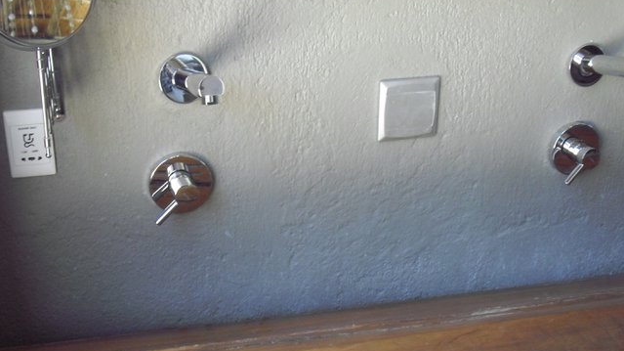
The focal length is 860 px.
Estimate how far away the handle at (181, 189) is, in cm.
152.4
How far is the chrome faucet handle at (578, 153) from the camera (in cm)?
175.6
